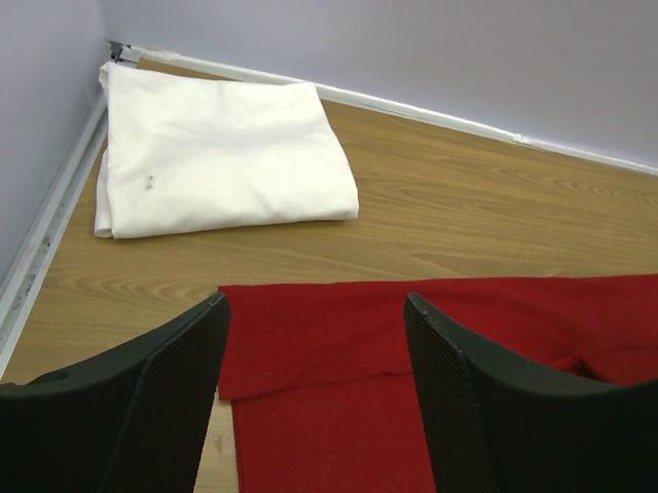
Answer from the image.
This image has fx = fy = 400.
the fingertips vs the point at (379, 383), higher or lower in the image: higher
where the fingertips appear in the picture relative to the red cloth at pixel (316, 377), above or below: above
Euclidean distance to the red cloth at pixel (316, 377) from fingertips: 236mm
